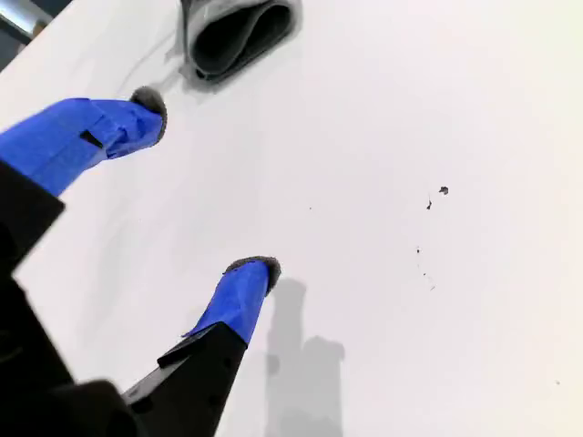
- what is distance of the towel at (x=239, y=31) to the camera
[cm]
- 23.6 cm
- what depth is the spot at pixel (x=455, y=400) at
[cm]
- 14.1 cm
- Compute the norm of the vector from the spot at pixel (x=338, y=352) to the spot at pixel (x=279, y=51). [cm]
- 17.0 cm
- what's the gap in depth from the spot at pixel (x=189, y=192) to the spot at pixel (x=46, y=296)
[cm]
- 5.5 cm
- which of the spot at pixel (x=243, y=55) and the spot at pixel (x=479, y=285) does the camera see from farther away
- The spot at pixel (x=243, y=55)
- How much more depth does the spot at pixel (x=279, y=51) have than the spot at pixel (x=338, y=352) (cm)?
- 7.1 cm
- Please give distance of the spot at pixel (x=479, y=285) from the towel at (x=239, y=31). [cm]
- 18.6 cm
